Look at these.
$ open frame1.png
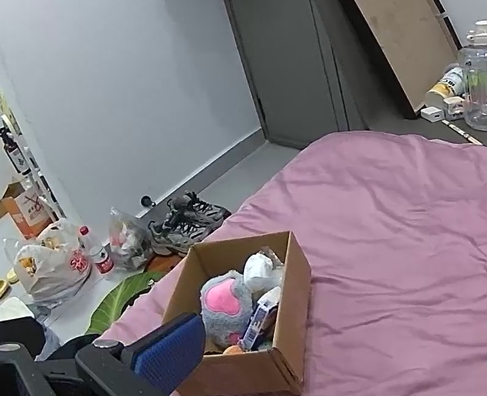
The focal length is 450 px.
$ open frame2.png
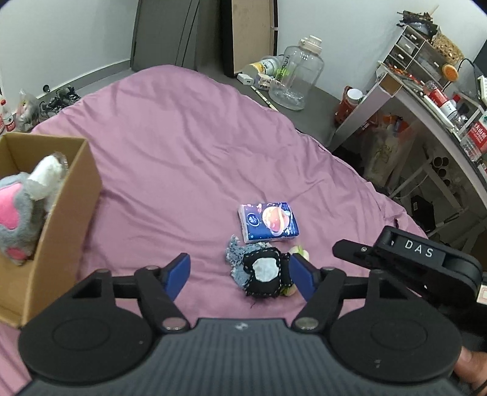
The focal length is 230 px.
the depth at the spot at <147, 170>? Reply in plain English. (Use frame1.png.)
Roughly 1.77 metres.
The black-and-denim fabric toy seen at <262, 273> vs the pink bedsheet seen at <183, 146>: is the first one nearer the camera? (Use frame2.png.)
yes
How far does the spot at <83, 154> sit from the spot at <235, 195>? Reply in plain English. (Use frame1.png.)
Estimated: 0.63 metres.
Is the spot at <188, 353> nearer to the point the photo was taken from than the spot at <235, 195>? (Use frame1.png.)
yes
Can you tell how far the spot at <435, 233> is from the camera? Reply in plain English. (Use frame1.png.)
Looks like 0.62 metres.
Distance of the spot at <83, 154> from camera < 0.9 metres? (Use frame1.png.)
no
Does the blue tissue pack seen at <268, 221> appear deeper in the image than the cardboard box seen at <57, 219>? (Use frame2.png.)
yes
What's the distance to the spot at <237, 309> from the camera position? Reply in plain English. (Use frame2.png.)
0.23 metres or so.
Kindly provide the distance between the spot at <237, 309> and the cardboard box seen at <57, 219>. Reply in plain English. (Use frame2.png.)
Close to 0.21 metres.
